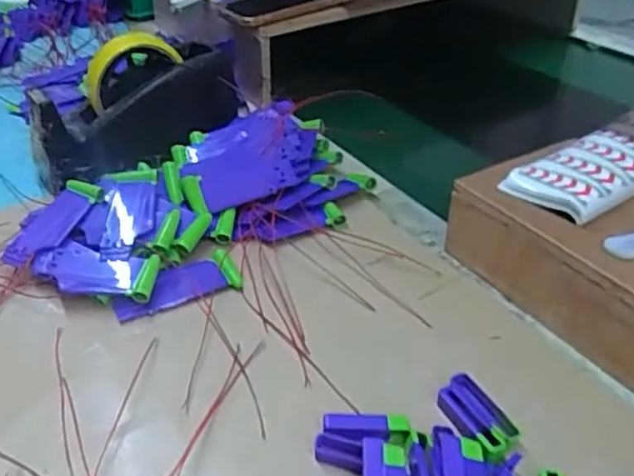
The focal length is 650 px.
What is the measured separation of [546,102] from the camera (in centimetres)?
81.1

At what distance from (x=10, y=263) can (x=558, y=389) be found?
36.7 centimetres

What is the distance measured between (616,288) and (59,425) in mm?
316

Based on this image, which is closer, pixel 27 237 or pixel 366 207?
pixel 27 237

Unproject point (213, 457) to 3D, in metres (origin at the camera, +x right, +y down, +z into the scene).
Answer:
(-0.056, 0.116, 0.344)

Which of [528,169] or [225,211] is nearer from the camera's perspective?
[528,169]

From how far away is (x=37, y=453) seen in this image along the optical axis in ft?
1.12

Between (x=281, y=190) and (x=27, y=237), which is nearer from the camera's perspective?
(x=27, y=237)

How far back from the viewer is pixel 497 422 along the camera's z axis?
0.36 meters

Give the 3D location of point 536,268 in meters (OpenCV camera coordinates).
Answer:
(0.131, 0.017, 0.422)

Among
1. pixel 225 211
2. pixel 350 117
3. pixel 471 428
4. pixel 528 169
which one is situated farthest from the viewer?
pixel 350 117

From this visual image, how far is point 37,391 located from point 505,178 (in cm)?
32.8

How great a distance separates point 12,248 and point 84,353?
0.11m

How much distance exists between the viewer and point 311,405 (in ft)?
1.23

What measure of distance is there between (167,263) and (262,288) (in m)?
0.07

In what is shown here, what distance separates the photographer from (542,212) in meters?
0.42

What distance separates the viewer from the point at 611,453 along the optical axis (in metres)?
0.36

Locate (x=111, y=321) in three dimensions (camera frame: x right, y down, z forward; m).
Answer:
(-0.140, 0.057, 0.425)

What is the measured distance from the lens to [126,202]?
0.49 m

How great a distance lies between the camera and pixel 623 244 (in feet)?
1.31

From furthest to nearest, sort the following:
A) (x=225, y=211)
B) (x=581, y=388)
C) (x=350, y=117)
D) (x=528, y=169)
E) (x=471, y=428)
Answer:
(x=350, y=117), (x=225, y=211), (x=528, y=169), (x=581, y=388), (x=471, y=428)

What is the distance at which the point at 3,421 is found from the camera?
0.35m

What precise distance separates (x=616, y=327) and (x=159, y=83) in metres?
0.39
